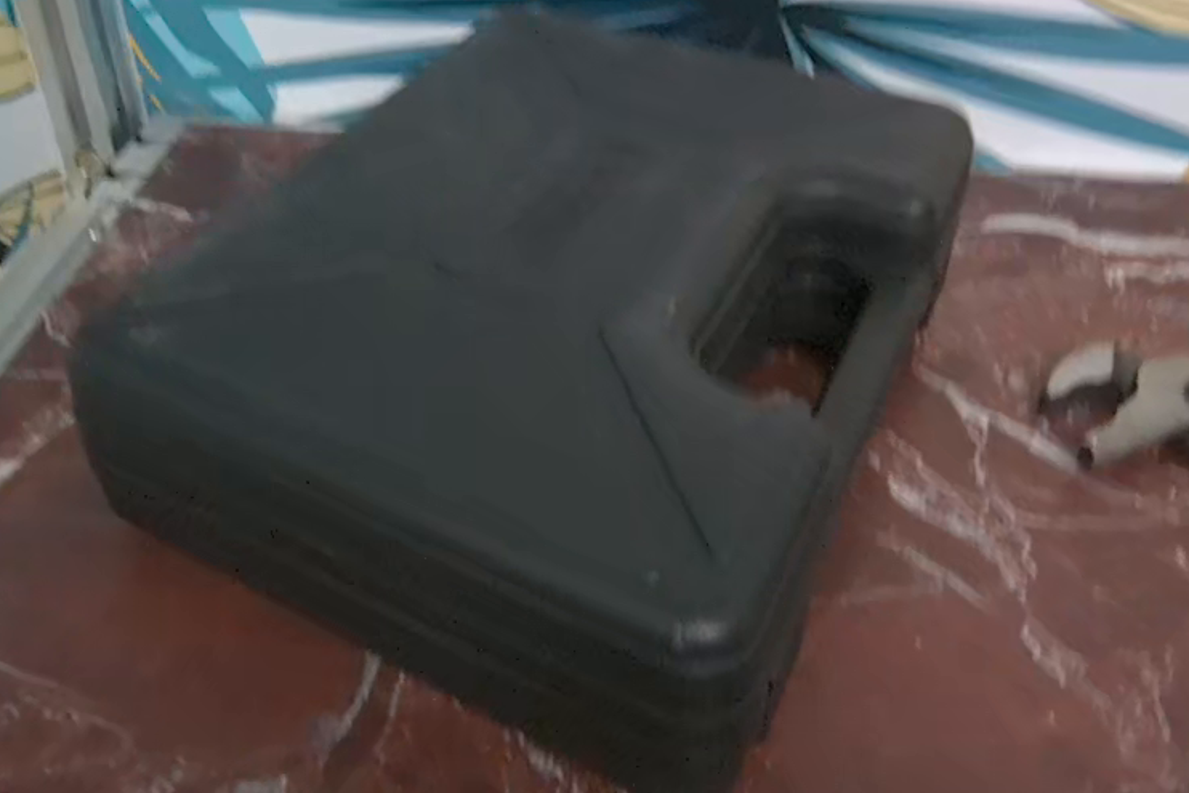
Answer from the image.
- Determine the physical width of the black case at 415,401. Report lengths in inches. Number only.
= 7.1
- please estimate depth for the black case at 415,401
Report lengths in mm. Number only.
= 252
